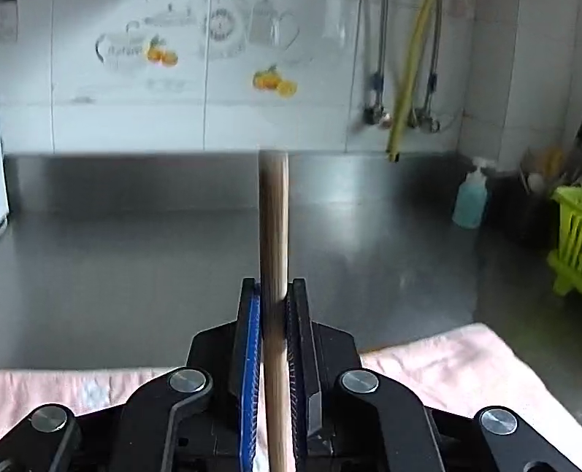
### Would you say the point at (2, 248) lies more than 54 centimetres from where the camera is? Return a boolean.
True

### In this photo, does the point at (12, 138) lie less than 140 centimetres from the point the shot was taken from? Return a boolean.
True

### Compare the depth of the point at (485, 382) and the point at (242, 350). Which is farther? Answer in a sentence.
Of the point at (485, 382) and the point at (242, 350), the more distant from the viewpoint is the point at (485, 382).

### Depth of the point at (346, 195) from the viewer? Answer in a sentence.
Seen from the camera, the point at (346, 195) lies at a depth of 106.9 centimetres.

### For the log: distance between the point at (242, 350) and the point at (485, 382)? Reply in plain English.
Straight-line distance, the point at (242, 350) to the point at (485, 382): 51.0 centimetres.

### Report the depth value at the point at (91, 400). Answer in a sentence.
The distance between the lens and the point at (91, 400) is 43.2 centimetres.

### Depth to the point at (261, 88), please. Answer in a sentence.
The estimated depth of the point at (261, 88) from the camera is 92.3 centimetres.

